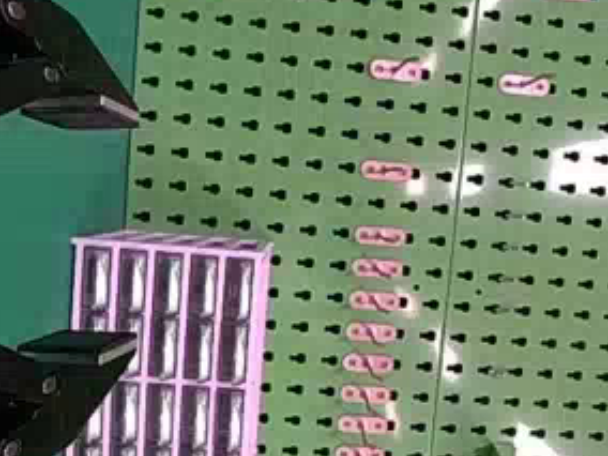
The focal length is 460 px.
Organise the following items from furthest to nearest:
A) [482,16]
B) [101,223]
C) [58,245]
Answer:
1. [482,16]
2. [101,223]
3. [58,245]

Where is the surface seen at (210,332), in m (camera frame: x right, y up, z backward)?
(-0.109, -0.125, -0.557)

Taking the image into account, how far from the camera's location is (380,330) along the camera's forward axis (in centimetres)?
71.3

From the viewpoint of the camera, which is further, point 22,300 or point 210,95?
point 210,95

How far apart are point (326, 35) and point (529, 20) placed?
0.321 meters

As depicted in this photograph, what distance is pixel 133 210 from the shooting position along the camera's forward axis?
70.5 cm

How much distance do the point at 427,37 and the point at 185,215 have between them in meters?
0.452

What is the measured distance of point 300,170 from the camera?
27.47 inches

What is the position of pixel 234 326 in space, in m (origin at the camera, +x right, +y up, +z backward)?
(-0.082, -0.118, -0.560)

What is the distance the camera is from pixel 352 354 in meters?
0.716

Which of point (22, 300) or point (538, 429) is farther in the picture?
point (538, 429)

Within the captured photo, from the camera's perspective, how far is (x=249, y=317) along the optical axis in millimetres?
556

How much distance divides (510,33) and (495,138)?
16.0 cm

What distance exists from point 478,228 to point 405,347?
8.62 inches

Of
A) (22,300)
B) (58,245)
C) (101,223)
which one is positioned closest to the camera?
(22,300)

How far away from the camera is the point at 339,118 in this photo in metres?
0.692

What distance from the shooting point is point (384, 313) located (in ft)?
2.338

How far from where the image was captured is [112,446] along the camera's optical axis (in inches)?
22.48

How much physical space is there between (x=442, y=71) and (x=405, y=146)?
0.126 m

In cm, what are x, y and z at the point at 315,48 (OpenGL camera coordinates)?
(1.9, 26.7, -68.6)

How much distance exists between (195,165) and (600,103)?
0.629 meters

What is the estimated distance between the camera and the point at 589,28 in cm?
70.2

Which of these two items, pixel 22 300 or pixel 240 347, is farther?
pixel 240 347
